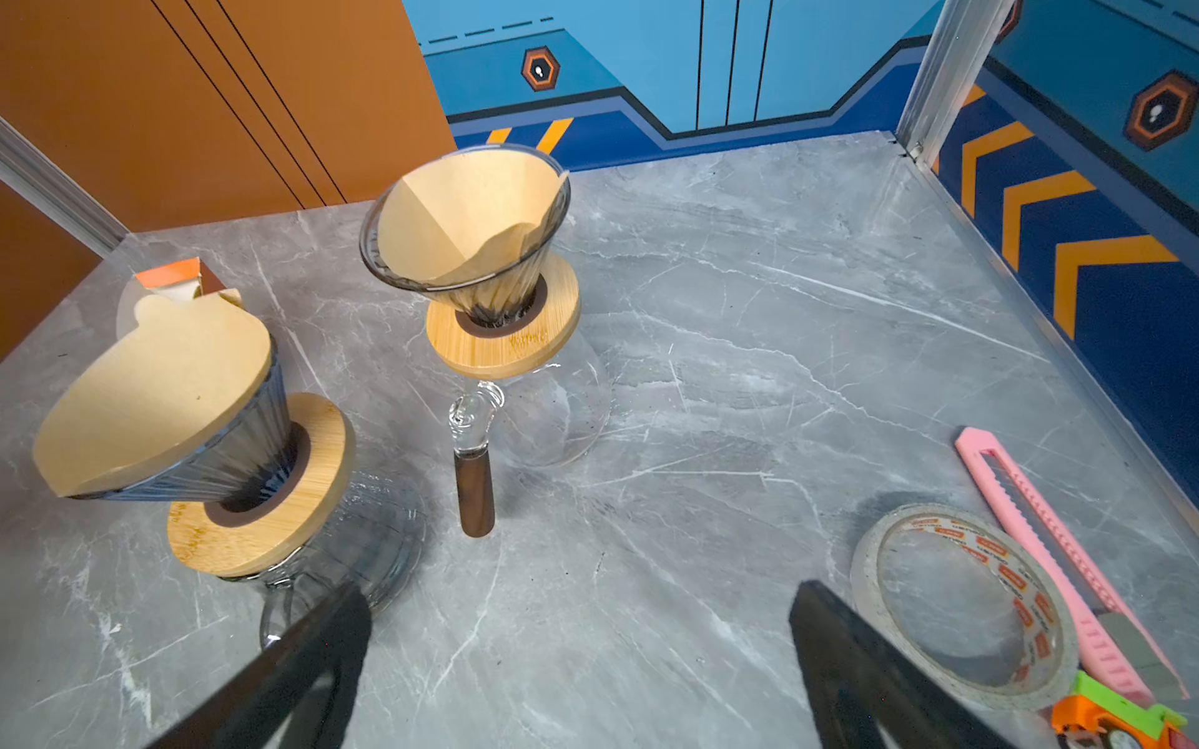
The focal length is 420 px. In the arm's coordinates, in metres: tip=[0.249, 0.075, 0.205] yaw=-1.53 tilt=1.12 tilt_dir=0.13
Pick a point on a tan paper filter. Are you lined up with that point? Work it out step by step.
Tan paper filter: at (163, 395)
Spot straight below the gripper: (638, 664)
Offset right in the image ~ -0.229 m
Offset up in the image ~ 0.104 m
Image right, in the arm's axes = (cos(yaw), sin(yaw)) = (cos(-1.53), sin(-1.53)) = (0.041, -0.999)
Image up, in the arm's axes = (-sin(yaw), cos(yaw)) = (0.999, 0.041)
Move = offset right * image right + offset up * image up = -0.229 * (0.041, -0.999) + 0.104 * (0.999, 0.041) = (0.095, 0.233) m
New position = tip + move = (0.249, 0.075) + (0.095, 0.233) = (0.344, 0.308) m
Distance to move = sqrt(0.095**2 + 0.233**2) = 0.252 m
Lined up (within 0.02 m)? 0.252 >= 0.02, so no
